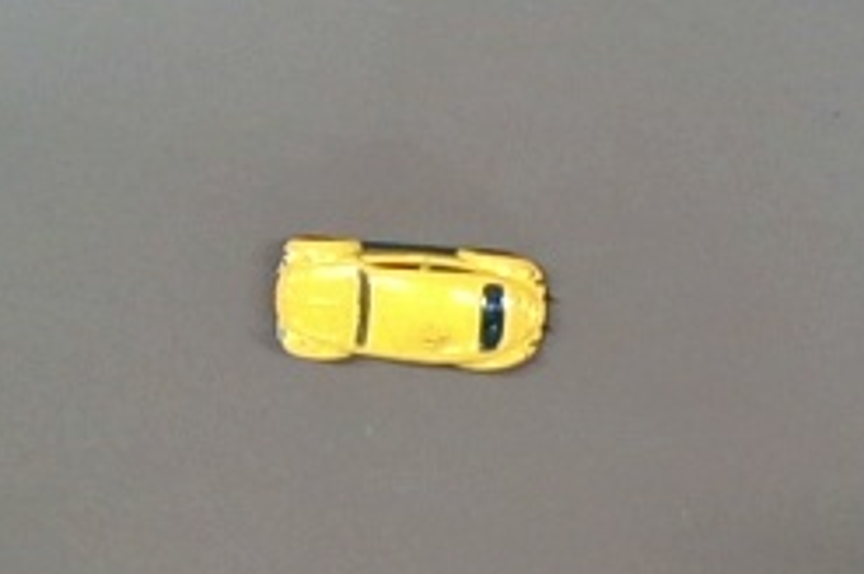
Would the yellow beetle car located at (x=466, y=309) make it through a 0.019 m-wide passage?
no

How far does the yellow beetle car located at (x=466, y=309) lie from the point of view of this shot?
~0.514 m

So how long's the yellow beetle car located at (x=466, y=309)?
~0.104 m

